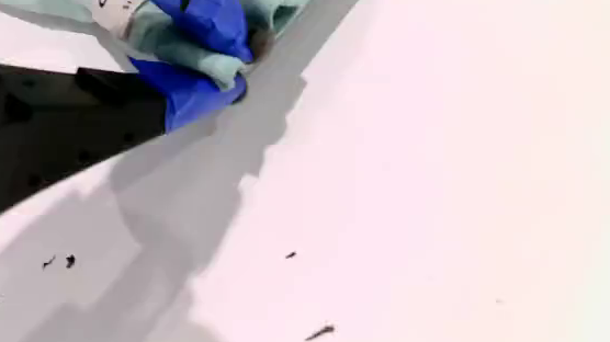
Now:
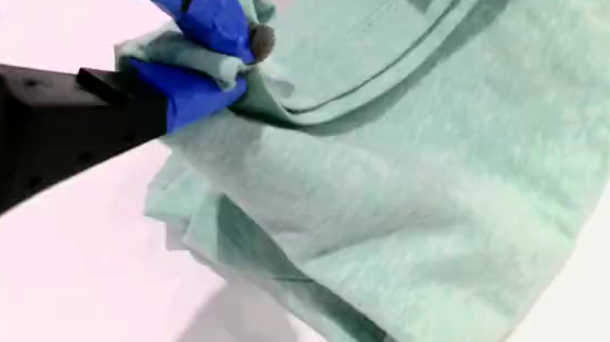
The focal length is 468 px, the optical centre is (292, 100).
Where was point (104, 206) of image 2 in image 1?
out of view
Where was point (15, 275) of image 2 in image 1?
out of view
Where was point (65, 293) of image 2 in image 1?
out of view
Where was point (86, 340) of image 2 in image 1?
out of view
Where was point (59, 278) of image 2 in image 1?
out of view
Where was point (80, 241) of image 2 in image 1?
out of view
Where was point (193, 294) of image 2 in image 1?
out of view
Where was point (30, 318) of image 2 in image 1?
out of view
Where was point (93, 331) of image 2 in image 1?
out of view
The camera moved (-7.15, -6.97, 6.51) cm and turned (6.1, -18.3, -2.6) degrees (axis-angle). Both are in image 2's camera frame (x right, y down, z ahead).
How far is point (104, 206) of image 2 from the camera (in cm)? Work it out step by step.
Same point in image 1: out of view, so can't triangulate
Depth ≈ 22.1 cm
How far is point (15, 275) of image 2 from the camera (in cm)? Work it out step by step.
Same point in image 1: out of view, so can't triangulate
Depth ≈ 22.4 cm
